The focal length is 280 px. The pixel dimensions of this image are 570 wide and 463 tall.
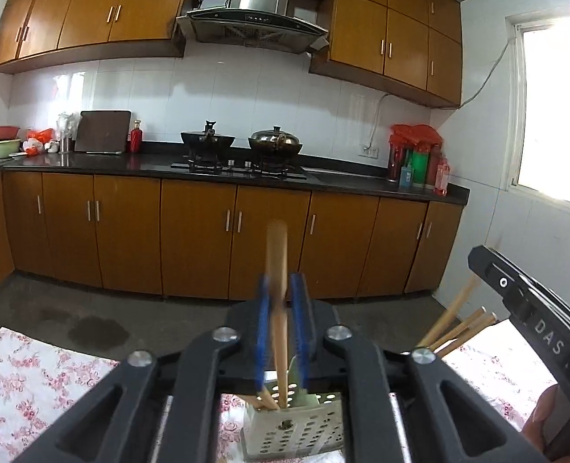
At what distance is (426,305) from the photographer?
5.744 feet

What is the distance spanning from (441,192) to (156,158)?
1.831 meters

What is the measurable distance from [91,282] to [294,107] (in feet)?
5.611

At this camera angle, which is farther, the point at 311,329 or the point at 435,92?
the point at 435,92

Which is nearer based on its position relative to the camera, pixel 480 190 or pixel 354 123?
pixel 480 190

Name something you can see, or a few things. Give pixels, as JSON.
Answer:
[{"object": "floral-clothed counter", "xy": [22, 391]}]

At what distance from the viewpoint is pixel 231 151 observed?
1.599 m

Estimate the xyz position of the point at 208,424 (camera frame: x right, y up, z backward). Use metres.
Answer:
(-0.016, -0.042, -0.047)

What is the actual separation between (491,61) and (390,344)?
1.956 metres

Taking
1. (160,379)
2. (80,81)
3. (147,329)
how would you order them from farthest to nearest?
(80,81) → (147,329) → (160,379)

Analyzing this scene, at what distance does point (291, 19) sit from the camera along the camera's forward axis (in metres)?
1.124

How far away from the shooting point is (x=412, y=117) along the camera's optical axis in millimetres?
1913

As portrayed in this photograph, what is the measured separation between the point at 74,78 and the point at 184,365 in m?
2.243

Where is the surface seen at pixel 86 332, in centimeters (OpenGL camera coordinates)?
(-96.8, -51.7, -102.0)

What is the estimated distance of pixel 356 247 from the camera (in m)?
1.532

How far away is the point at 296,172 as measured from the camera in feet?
5.169

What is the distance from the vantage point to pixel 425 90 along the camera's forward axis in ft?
4.890

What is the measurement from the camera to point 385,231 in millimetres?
1538
